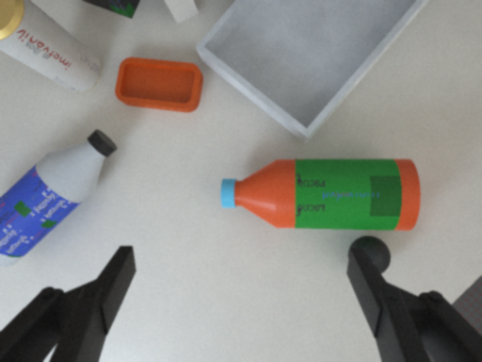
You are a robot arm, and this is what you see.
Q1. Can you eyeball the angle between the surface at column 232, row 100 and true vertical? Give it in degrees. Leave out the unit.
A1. 90

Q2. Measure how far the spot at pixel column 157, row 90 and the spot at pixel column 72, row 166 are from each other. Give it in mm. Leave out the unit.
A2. 126

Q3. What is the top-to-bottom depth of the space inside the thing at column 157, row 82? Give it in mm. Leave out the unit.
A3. 9

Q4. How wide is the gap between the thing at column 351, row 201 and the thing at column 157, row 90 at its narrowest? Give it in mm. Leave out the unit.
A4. 94

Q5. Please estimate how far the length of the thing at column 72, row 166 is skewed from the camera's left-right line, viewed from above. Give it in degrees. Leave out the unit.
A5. 42

